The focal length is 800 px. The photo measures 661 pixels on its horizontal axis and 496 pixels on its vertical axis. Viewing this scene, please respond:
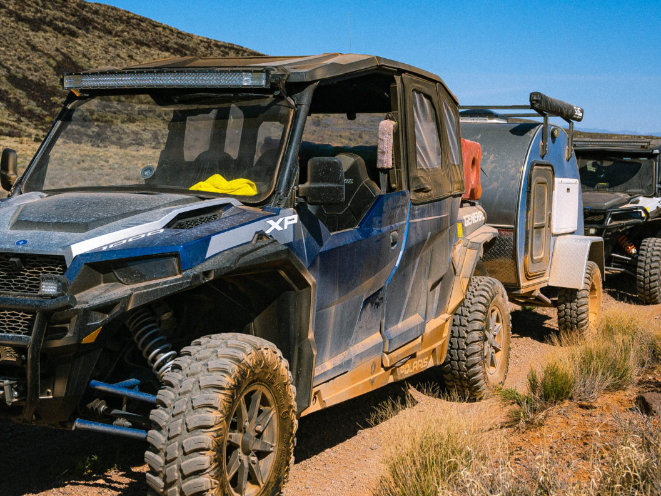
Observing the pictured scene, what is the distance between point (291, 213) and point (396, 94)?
63.4 inches

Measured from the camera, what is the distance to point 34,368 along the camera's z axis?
3.61 meters

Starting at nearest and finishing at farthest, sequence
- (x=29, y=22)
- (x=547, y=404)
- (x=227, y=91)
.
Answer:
(x=227, y=91)
(x=547, y=404)
(x=29, y=22)

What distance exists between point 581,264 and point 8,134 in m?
39.4

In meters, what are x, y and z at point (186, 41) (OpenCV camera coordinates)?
(-12.16, -17.45, 67.31)

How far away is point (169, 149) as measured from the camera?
15.9 feet

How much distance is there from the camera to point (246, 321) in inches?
177

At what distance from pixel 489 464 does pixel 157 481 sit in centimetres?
165

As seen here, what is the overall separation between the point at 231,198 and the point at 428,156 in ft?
7.19

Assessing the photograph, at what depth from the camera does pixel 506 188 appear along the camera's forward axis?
856 cm

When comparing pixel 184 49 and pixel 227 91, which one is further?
pixel 184 49

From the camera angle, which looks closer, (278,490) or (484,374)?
(278,490)

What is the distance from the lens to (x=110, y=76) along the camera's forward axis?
16.4 feet

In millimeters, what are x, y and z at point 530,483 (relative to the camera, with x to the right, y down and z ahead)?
(971, 1141, 3873)

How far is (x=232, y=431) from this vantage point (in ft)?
12.8

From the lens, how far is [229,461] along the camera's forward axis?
12.8ft

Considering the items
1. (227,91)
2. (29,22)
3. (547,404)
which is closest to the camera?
(227,91)

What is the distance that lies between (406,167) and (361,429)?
206 cm

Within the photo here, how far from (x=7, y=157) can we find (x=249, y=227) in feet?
7.03

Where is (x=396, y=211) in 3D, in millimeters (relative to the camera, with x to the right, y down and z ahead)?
(439, -242, 5329)

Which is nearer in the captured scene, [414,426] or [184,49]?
[414,426]

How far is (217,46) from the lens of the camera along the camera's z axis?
69.0 meters

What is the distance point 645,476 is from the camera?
3794mm
